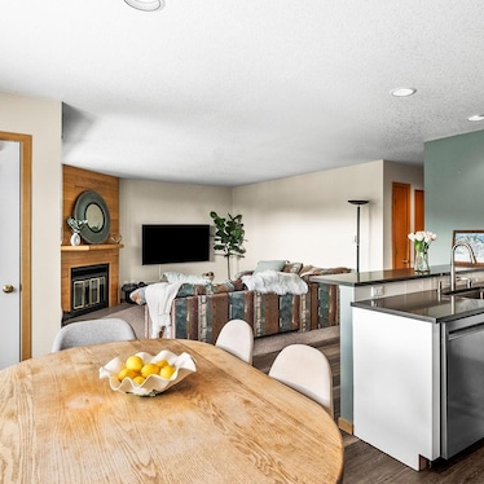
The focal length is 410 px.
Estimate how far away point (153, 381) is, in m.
1.551
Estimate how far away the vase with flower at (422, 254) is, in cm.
350.0
